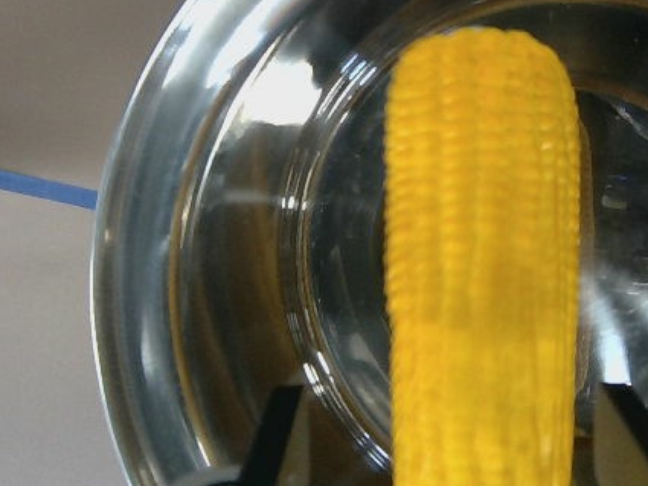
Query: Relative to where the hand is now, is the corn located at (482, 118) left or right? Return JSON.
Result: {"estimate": "right"}
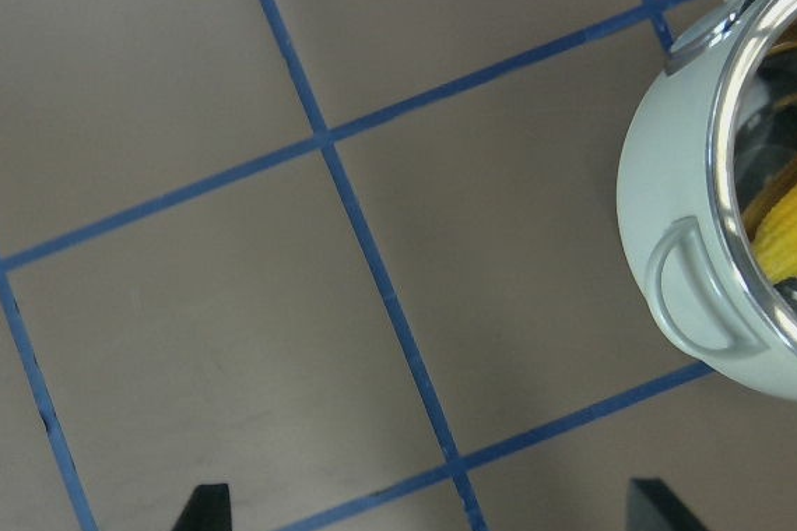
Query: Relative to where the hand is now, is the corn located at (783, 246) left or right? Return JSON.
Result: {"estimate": "right"}
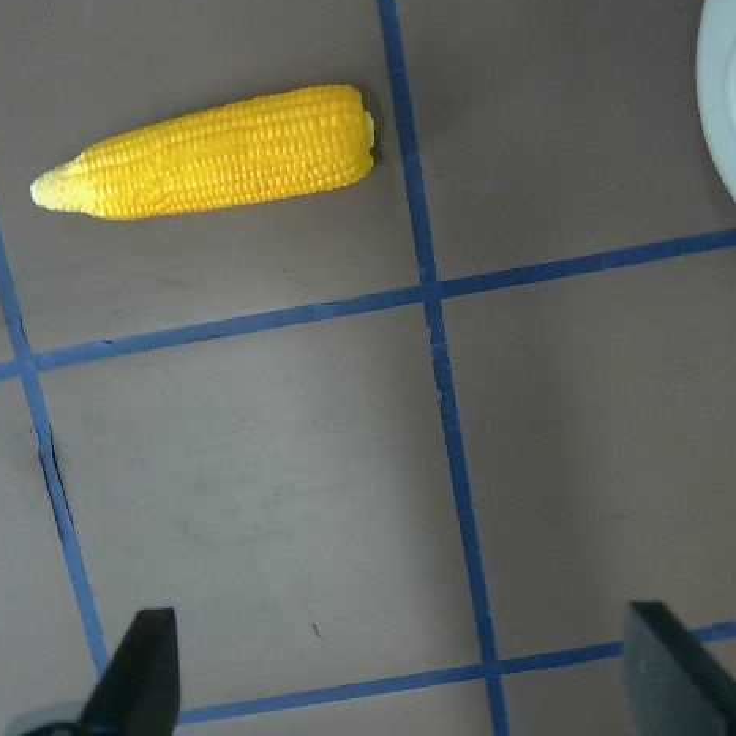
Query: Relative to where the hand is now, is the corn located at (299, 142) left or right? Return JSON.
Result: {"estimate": "left"}
